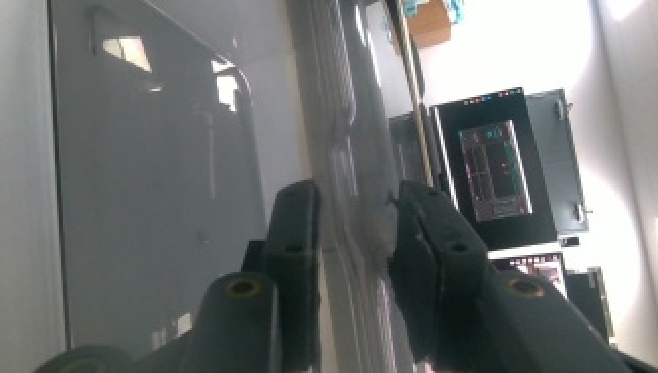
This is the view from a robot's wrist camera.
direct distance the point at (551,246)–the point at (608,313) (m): 2.61
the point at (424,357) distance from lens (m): 0.08
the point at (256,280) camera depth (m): 0.07
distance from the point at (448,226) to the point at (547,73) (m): 4.16
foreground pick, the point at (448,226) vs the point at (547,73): point at (448,226)
